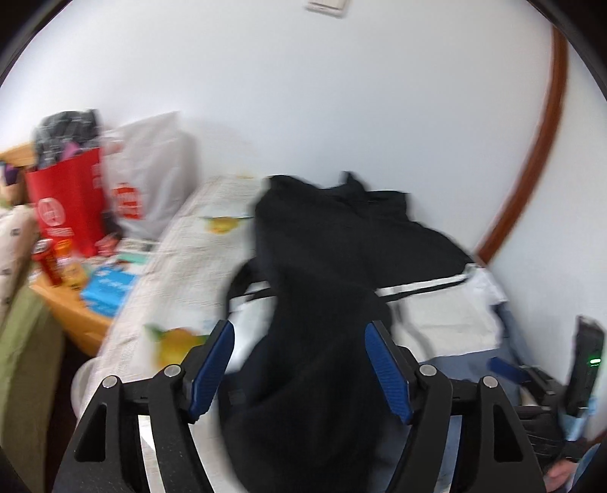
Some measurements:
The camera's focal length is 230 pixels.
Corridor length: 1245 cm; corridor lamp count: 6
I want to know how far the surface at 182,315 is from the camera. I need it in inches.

The surface at 182,315 is at a depth of 9.6 inches.

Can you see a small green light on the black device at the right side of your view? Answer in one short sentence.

Yes, a small green light is visible on the black device.

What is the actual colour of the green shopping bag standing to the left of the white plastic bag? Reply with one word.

Red

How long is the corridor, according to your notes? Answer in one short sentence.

The corridor is 1245 cm long.

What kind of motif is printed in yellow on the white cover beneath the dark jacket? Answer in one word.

Fruit

